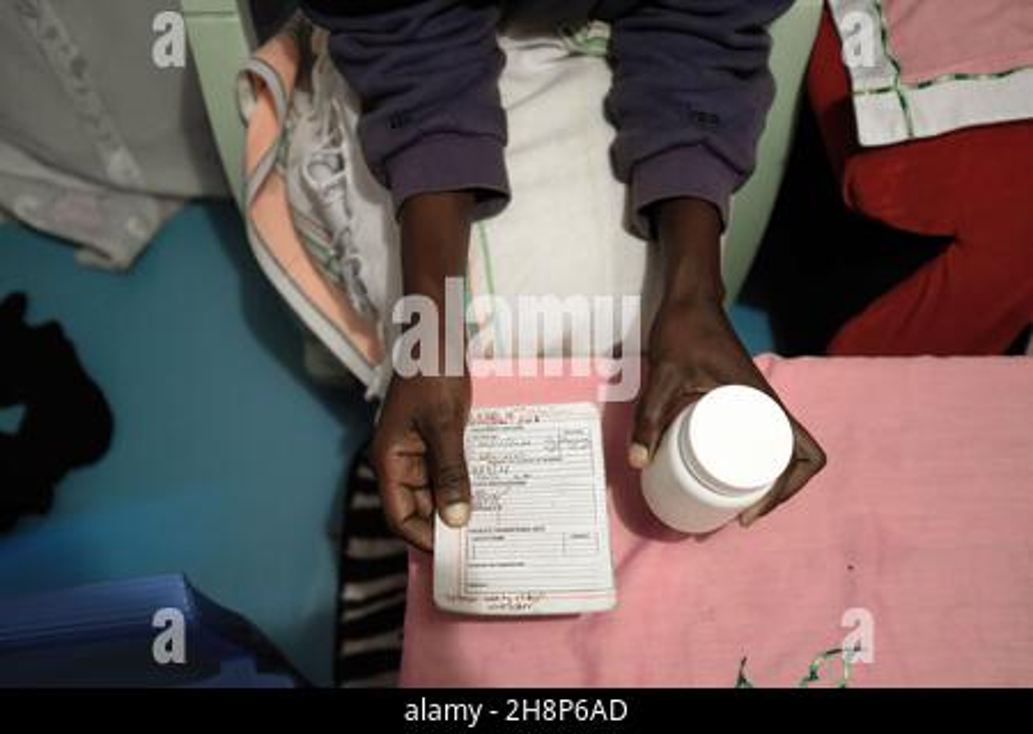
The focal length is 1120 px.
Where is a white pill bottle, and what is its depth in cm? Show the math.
Location: (717, 459)
Opposite edges: (657, 517), (774, 402)
Size in pixels = sqrt((774 - 657)^2 + (517 - 402)^2) = 164 px
Real size: about 10.2 cm
Distance = focal length * real size / size in pixels = 1120 * 10.2 / 164 = 69.7 cm
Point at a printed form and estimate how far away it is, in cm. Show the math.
Location: (531, 517)
Opposite edges: (510, 613), (554, 404)
Size in pixels = sqrt((554 - 510)^2 + (613 - 404)^2) = 214 px
Real size: about 14.9 cm
Distance = focal length * real size / size in pixels = 1120 * 14.9 / 214 = 78.0 cm
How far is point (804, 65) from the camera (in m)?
1.021
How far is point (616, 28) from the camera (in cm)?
96.5
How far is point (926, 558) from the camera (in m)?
0.801
